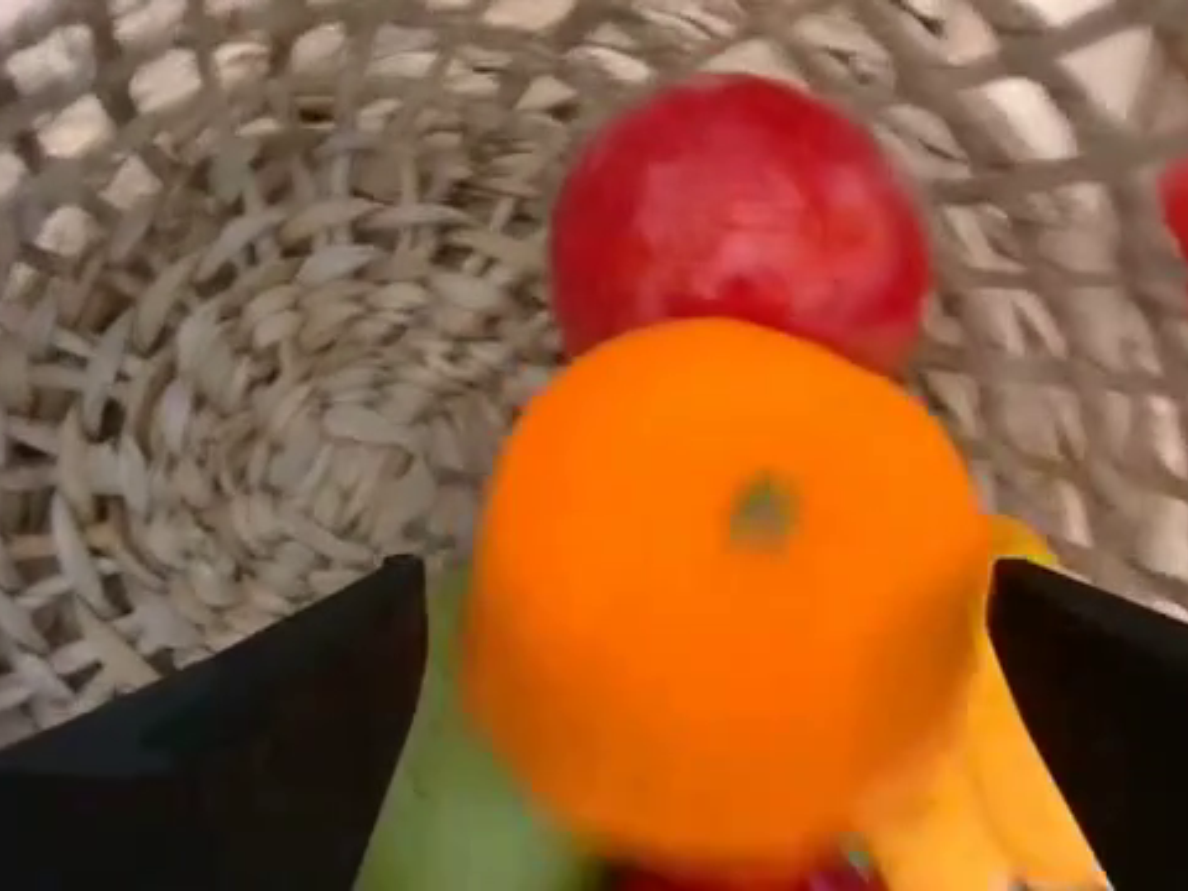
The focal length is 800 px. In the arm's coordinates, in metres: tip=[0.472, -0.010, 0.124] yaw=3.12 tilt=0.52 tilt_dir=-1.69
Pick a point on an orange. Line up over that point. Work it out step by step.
Orange: at (726, 582)
Spot straight below the gripper: (720, 585)
Offset right in the picture ~ -0.001 m
Offset up in the picture ~ 0.001 m
Picture right, in the arm's axes = (cos(yaw), sin(yaw)) = (cos(3.12), sin(3.12)) = (-1.000, 0.022)
Picture up, in the arm's axes = (-sin(yaw), cos(yaw)) = (-0.022, -1.000)
Move = offset right * picture right + offset up * picture up = -0.001 * (-1.000, 0.022) + 0.001 * (-0.022, -1.000) = (0.001, -0.001) m
Goal = tip + move = (0.472, -0.010) + (0.001, -0.001) = (0.473, -0.011) m
Length of the move = sqrt(0.001**2 + (-0.001)**2) = 0.001 m
Already lined up (within 0.02 m)? 0.001 < 0.02, so yes
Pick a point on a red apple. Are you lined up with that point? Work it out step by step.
Red apple: at (738, 211)
Spot straight below the gripper: (720, 585)
Offset right in the picture ~ 0.008 m
Offset up in the picture ~ 0.067 m
Picture right, in the arm's axes = (cos(yaw), sin(yaw)) = (cos(3.12), sin(3.12)) = (-1.000, 0.022)
Picture up, in the arm's axes = (-sin(yaw), cos(yaw)) = (-0.022, -1.000)
Move = offset right * picture right + offset up * picture up = 0.008 * (-1.000, 0.022) + 0.067 * (-0.022, -1.000) = (-0.009, -0.067) m
Goal = tip + move = (0.472, -0.010) + (-0.009, -0.067) = (0.463, -0.077) m
Length of the move = sqrt((-0.009)**2 + (-0.067)**2) = 0.068 m
Lined up (within 0.02 m)? 0.068 >= 0.02, so no
